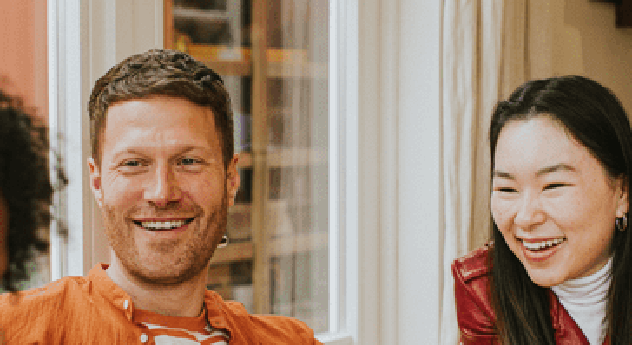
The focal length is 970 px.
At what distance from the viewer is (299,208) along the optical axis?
90.8 inches

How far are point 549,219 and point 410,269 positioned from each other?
0.93 meters

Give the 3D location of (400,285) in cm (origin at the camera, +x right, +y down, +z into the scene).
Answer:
(21, 28, 243)

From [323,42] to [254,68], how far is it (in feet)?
0.77

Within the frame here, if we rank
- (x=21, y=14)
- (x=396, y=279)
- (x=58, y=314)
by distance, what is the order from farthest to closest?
(x=396, y=279) > (x=21, y=14) > (x=58, y=314)

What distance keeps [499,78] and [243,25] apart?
0.60 metres

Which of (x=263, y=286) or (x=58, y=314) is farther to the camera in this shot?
(x=263, y=286)

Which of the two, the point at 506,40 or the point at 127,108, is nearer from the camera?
the point at 127,108

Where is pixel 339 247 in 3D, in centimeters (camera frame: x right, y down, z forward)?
(6, 18, 239)

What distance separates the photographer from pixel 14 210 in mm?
770

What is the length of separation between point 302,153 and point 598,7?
1207 mm

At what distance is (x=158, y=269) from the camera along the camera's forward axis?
137 centimetres

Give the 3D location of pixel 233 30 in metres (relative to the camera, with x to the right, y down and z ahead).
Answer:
(-0.18, -0.31, 2.15)

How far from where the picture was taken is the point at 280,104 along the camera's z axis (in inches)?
89.0

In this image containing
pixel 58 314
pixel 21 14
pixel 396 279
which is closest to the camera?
pixel 58 314

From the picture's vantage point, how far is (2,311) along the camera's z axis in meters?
1.28

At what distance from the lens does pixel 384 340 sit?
2430 millimetres

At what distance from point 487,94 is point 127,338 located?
3.96ft

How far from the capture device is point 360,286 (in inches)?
93.8

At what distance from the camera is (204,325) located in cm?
143

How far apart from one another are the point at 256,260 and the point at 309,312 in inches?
8.5

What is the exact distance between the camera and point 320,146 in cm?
236

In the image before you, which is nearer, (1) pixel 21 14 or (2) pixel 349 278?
(1) pixel 21 14
